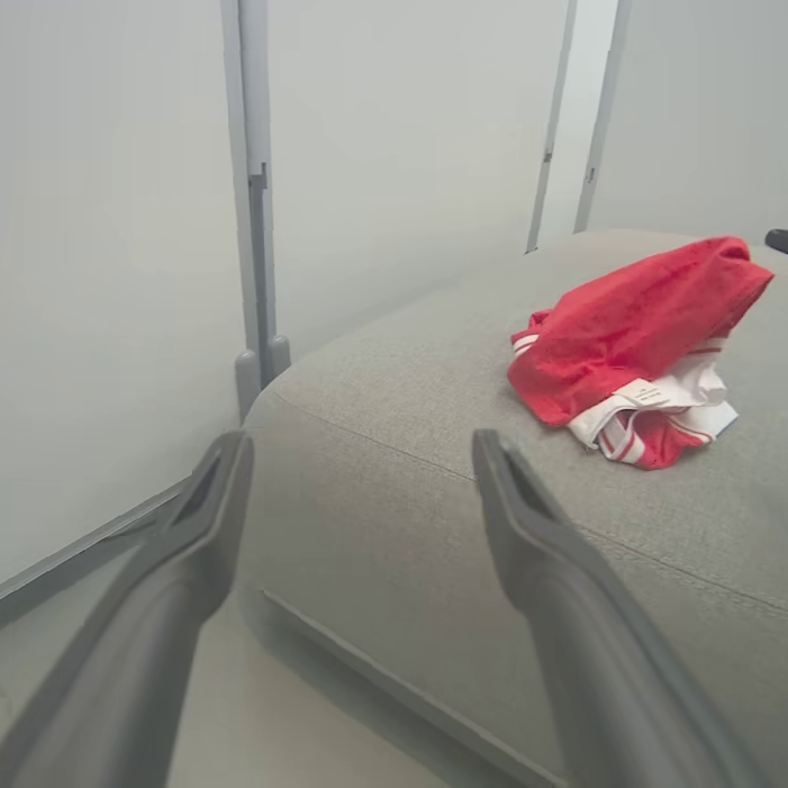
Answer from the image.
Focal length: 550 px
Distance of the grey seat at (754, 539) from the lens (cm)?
33.6 cm.

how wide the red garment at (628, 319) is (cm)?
About 8.7 cm, judging by the image.

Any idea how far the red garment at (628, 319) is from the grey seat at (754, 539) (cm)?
Estimated: 17.5 cm.

